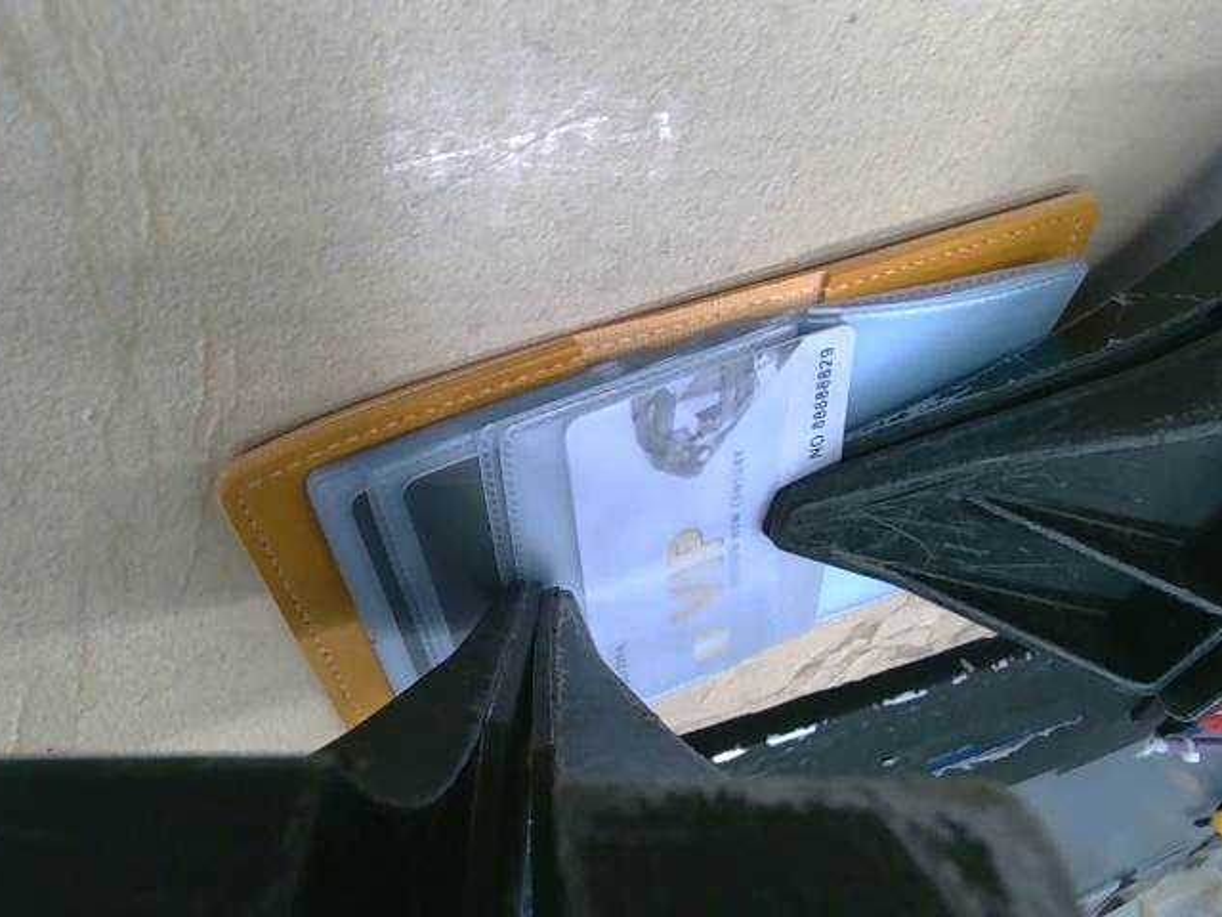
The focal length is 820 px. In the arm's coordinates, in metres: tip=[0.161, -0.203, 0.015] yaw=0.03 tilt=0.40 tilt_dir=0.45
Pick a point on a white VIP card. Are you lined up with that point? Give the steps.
White VIP card: pixel (684, 453)
Spot straight below the gripper: (518, 558)
Error right in the image ≈ 0.028 m
Error up in the image ≈ 0.024 m
Image right, in the arm's axes = (cos(yaw), sin(yaw)) = (cos(0.03), sin(0.03)) = (1.000, 0.030)
Image up, in the arm's axes = (-sin(yaw), cos(yaw)) = (-0.030, 1.000)
Move = error right * image right + error up * image up = 0.028 * (1.000, 0.030) + 0.024 * (-0.030, 1.000) = (0.027, 0.025) m
New position = tip + move = (0.161, -0.203) + (0.027, 0.025) = (0.188, -0.178) m
Distance to move = sqrt(0.027^2 + 0.025^2) = 0.037 m
Lined up (within 0.02 m)? 0.037 >= 0.02, so no
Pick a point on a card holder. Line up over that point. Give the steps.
Card holder: pixel (1032, 234)
Spot straight below the gripper: (518, 558)
Error right in the image ≈ 0.100 m
Error up in the image ≈ 0.052 m
Image right, in the arm's axes = (cos(yaw), sin(yaw)) = (cos(0.03), sin(0.03)) = (1.000, 0.030)
Image up, in the arm's axes = (-sin(yaw), cos(yaw)) = (-0.030, 1.000)
Move = error right * image right + error up * image up = 0.100 * (1.000, 0.030) + 0.052 * (-0.030, 1.000) = (0.098, 0.055) m
New position = tip + move = (0.161, -0.203) + (0.098, 0.055) = (0.259, -0.148) m
Distance to move = sqrt(0.098^2 + 0.055^2) = 0.112 m
Lined up to begin with (within 0.02 m)? 0.112 >= 0.02, so no
